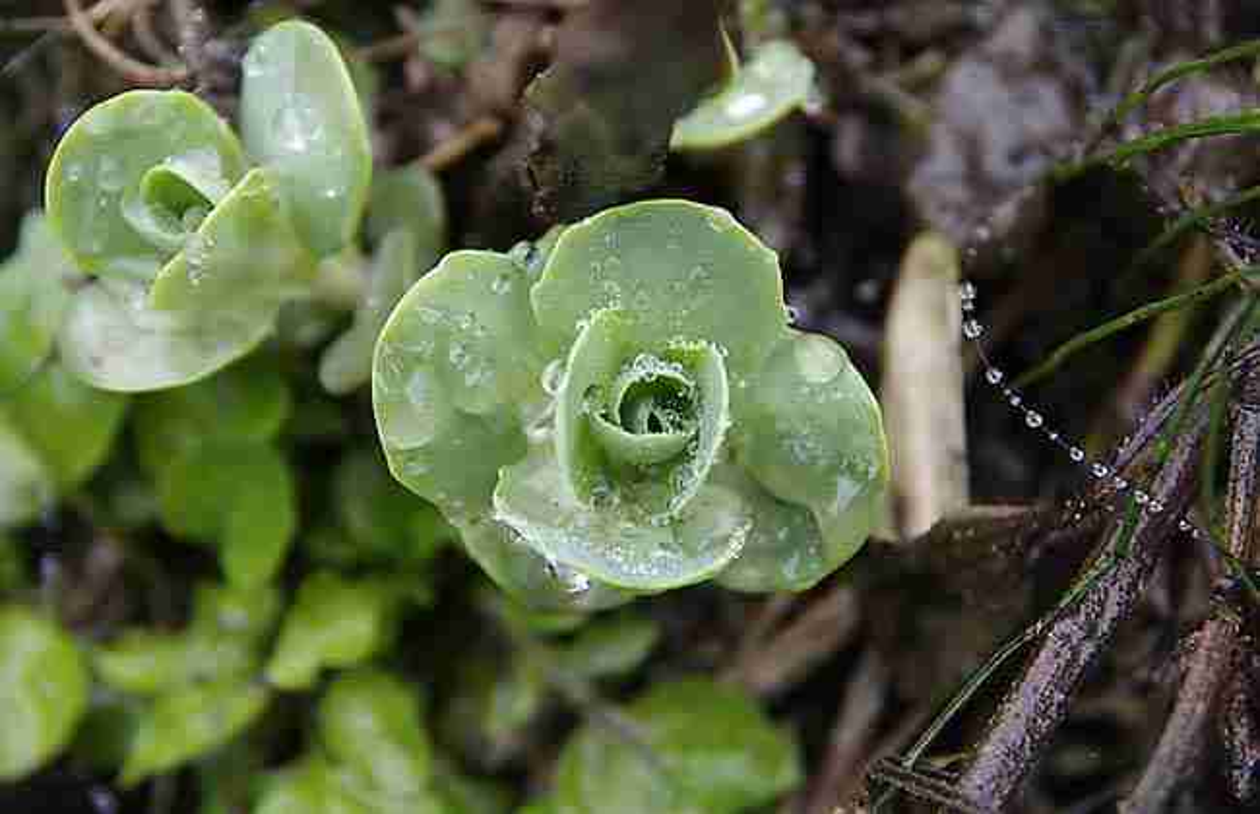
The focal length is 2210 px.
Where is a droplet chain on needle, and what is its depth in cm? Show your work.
Pixel: (1041, 423)
Edge pixels: (960, 283), (1197, 537)
Size in the image = √((1197 - 960)² + (537 - 283)²) = 347 px
Real size ≈ 3.0 cm
Distance = focal length × real size / size in the image = 2210 × 3.0 / 347 = 19.1 cm
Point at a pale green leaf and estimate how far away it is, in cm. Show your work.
Pixel: (456, 378)
Edge pixels: (439, 506), (475, 252)
Size in the image = √((475 - 439)² + (506 - 252)²) = 257 px
Real size ≈ 2.1 cm
Distance = focal length × real size / size in the image = 2210 × 2.1 / 257 = 18.1 cm
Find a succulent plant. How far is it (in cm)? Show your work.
Pixel: (629, 413)
Edge pixels: (377, 355), (884, 471)
Size in the image = √((884 - 377)² + (471 - 355)²) = 520 px
Real size ≈ 4.3 cm
Distance = focal length × real size / size in the image = 2210 × 4.3 / 520 = 18.3 cm
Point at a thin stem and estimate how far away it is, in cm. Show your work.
Pixel: (1133, 322)
Edge pixels: (1014, 384), (1259, 266)
Size in the image = √((1259 - 1014)² + (384 - 266)²) = 272 px
Real size ≈ 2.3 cm
Distance = focal length × real size / size in the image = 2210 × 2.3 / 272 = 18.7 cm
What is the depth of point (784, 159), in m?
0.243
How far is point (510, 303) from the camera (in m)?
0.185
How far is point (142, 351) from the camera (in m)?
0.201
